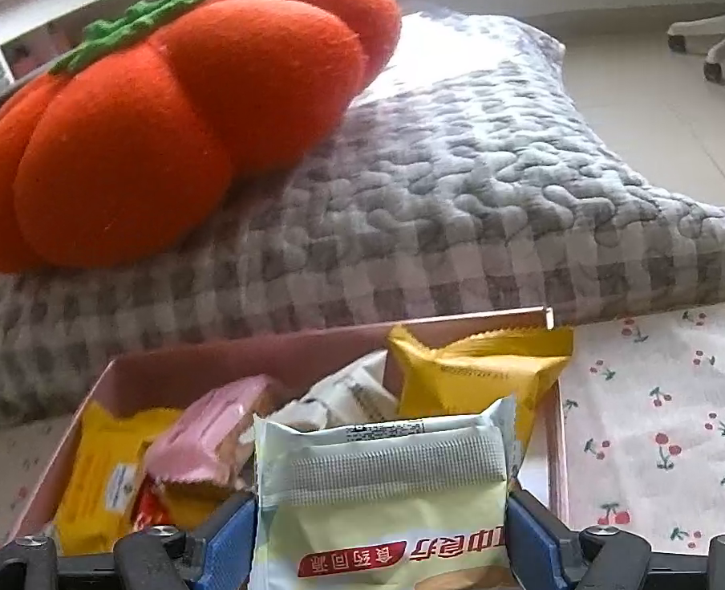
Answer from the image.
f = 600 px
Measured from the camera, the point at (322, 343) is 298 millimetres away.
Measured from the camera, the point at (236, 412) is 272 millimetres away.
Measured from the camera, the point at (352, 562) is 117 millimetres away.
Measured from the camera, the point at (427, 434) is 130 millimetres away.
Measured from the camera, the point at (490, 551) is 116 millimetres away.
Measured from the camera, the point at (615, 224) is 305 millimetres away.
